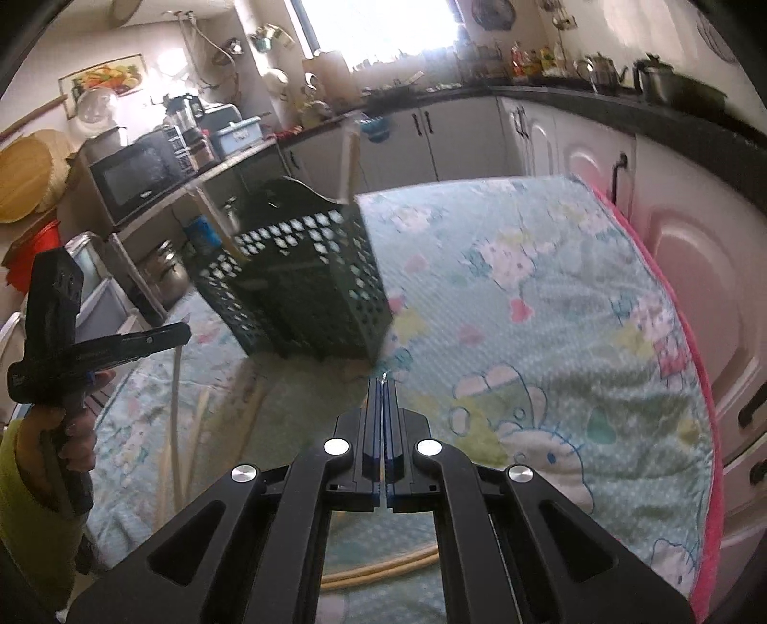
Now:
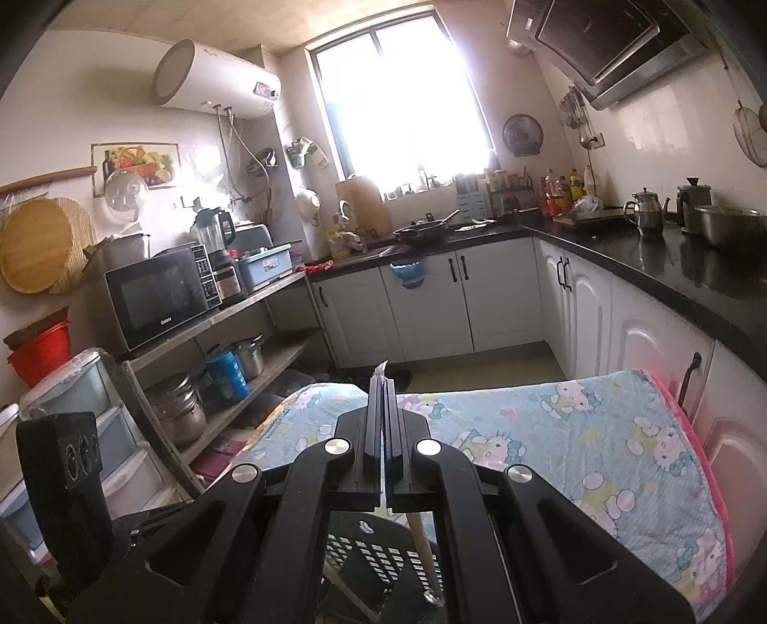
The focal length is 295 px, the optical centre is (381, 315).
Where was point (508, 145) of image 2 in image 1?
[478, 20]
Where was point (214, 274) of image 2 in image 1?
[187, 149]
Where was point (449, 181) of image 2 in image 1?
[417, 52]
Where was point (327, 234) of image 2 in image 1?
[297, 106]
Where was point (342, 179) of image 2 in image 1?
[308, 56]
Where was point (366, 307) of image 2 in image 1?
[336, 164]
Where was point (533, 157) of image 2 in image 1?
[504, 32]
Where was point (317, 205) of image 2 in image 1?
[284, 81]
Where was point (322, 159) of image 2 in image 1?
[288, 41]
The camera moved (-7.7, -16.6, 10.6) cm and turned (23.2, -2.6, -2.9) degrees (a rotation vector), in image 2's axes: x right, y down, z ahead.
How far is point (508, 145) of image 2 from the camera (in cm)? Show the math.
Match in image 1: (478, 20)
Lens distortion: too large to triangulate
Depth ≈ 160.2 cm
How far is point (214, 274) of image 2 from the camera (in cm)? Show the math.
Match in image 1: (187, 149)
Lens distortion: too large to triangulate
Depth ≈ 108.4 cm
